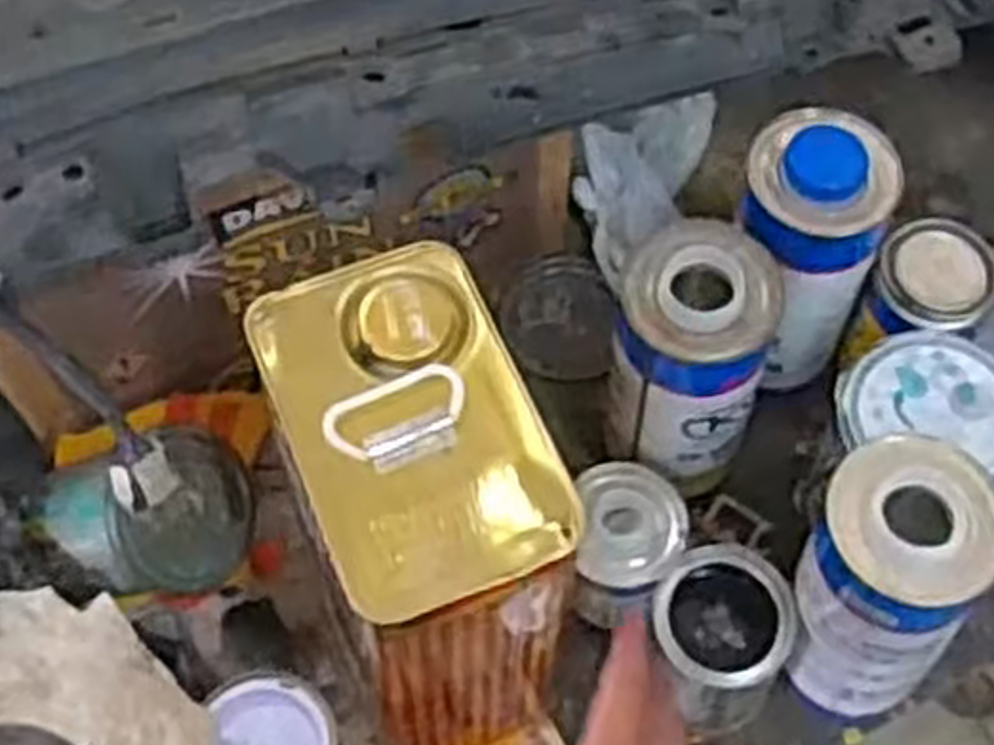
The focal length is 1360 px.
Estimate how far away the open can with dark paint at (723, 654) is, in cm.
74.1
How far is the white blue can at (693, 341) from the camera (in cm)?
74.8
